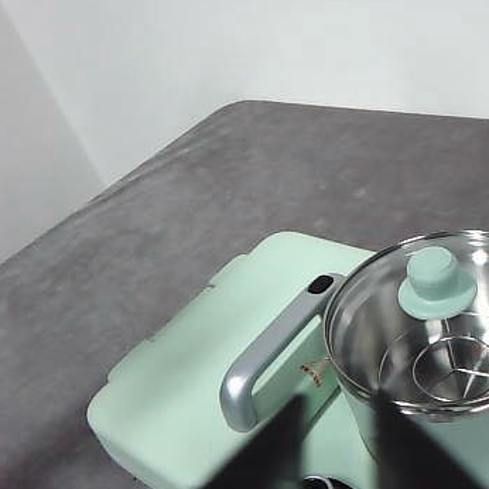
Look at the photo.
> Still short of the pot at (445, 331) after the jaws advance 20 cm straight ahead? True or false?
True.
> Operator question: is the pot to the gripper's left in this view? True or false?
False.
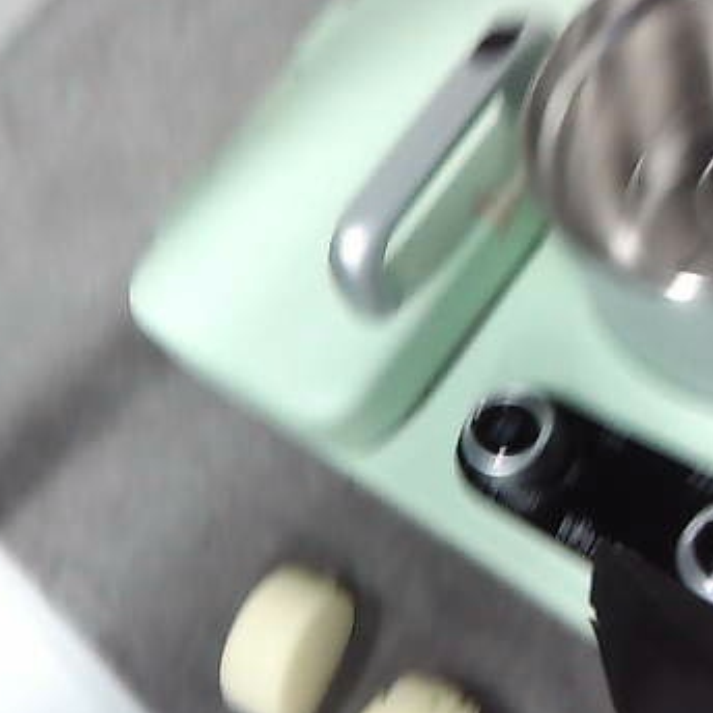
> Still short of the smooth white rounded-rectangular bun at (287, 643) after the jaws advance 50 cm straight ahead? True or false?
False.
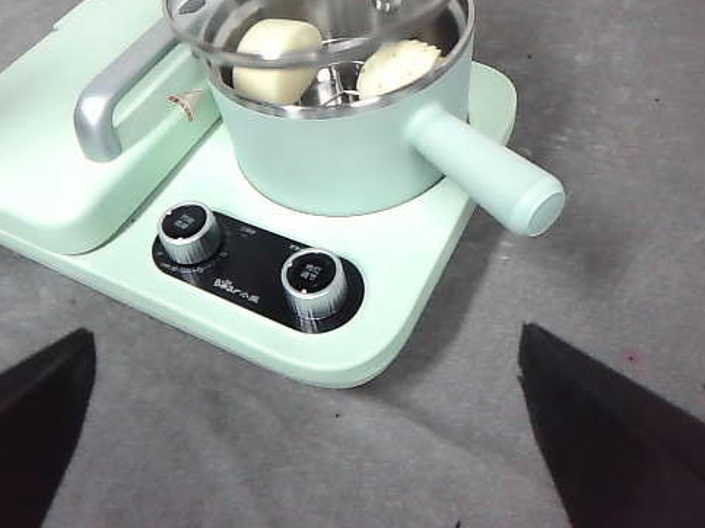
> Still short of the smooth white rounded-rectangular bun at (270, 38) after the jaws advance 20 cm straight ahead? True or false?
True.
